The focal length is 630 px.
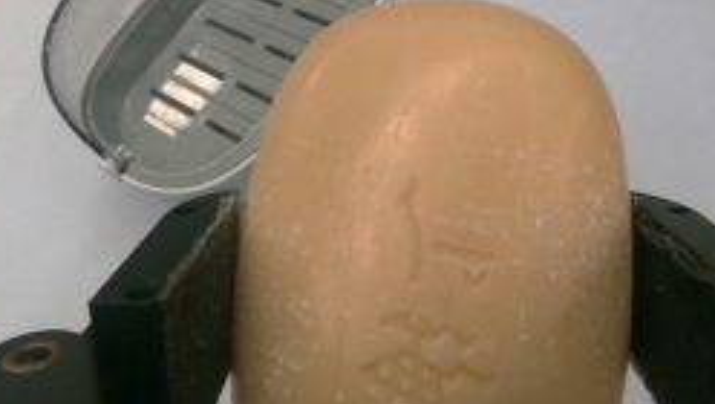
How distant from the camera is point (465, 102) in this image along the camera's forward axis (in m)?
0.087

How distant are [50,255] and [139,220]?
3.7 cm

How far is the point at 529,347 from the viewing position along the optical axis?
7.9 centimetres

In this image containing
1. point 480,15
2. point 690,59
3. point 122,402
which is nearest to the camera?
point 122,402

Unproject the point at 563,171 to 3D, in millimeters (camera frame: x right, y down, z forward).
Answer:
(29, -4, 86)

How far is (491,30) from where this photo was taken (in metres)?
0.094

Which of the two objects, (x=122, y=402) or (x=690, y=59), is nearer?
(x=122, y=402)

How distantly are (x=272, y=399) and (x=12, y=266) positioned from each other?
0.202 meters

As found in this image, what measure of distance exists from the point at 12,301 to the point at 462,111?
218 millimetres

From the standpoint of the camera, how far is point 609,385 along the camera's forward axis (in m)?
0.085

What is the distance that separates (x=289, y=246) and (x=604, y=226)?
44mm

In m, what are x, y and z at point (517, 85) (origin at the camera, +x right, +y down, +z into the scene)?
(0.023, -0.016, 0.089)

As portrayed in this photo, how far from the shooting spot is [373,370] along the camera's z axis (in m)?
0.078

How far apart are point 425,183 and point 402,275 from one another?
13 millimetres

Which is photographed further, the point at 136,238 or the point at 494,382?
the point at 136,238

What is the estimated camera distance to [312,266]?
84 mm

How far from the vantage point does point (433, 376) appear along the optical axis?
0.078 metres

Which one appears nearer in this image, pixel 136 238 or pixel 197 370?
pixel 197 370

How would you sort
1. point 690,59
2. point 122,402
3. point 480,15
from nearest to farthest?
point 122,402
point 480,15
point 690,59

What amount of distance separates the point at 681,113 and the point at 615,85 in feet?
0.086

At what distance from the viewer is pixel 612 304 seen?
0.087 m

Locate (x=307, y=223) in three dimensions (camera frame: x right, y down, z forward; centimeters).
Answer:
(-0.7, 0.3, 8.6)

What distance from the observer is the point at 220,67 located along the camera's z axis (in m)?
0.224
